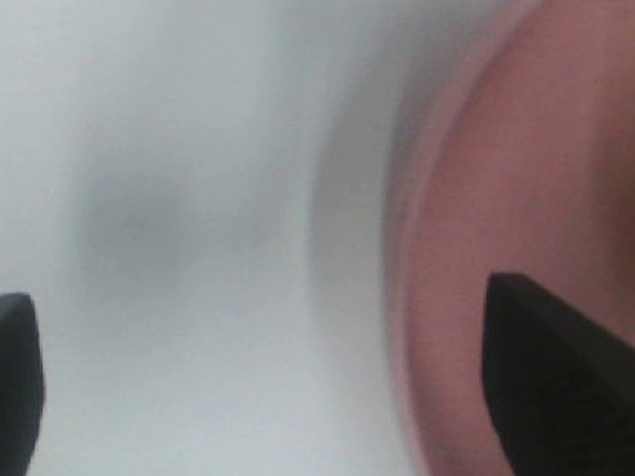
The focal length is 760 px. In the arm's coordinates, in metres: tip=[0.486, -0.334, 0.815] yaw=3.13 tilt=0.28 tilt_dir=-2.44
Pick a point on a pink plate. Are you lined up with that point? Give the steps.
Pink plate: at (548, 169)
Going straight down, the gripper lands at: (189, 220)
Offset right in the picture ≈ 0.087 m
Offset up in the picture ≈ 0.012 m
Picture right, in the arm's axes = (cos(yaw), sin(yaw)) = (cos(3.13), sin(3.13)) = (-1.000, 0.012)
Picture up, in the arm's axes = (-sin(yaw), cos(yaw)) = (-0.012, -1.000)
Move = offset right · picture right + offset up · picture up = 0.087 · (-1.000, 0.012) + 0.012 · (-0.012, -1.000) = (-0.087, -0.011) m
Goal = tip + move = (0.486, -0.334) + (-0.087, -0.011) = (0.399, -0.345) m
Distance to move = √((-0.087)² + (-0.011)²) = 0.088 m
Lined up (within 0.02 m)? 0.088 ≥ 0.02, so no
